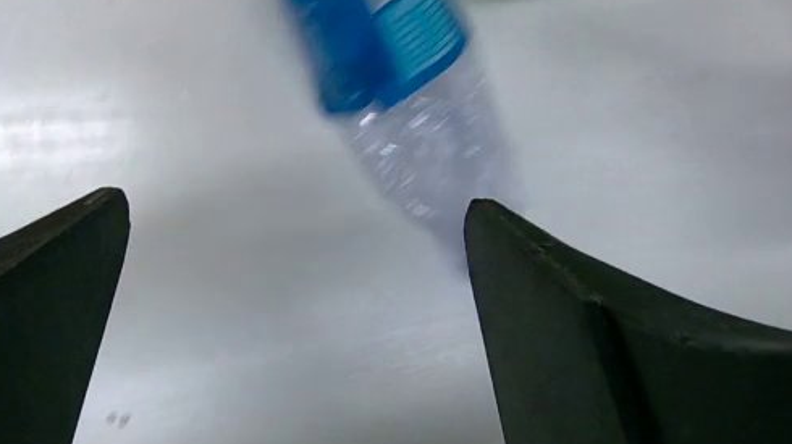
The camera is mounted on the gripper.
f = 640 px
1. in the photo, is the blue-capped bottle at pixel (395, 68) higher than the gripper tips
yes
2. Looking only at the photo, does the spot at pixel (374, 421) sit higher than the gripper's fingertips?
no
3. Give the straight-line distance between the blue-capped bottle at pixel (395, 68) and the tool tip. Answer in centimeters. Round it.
12
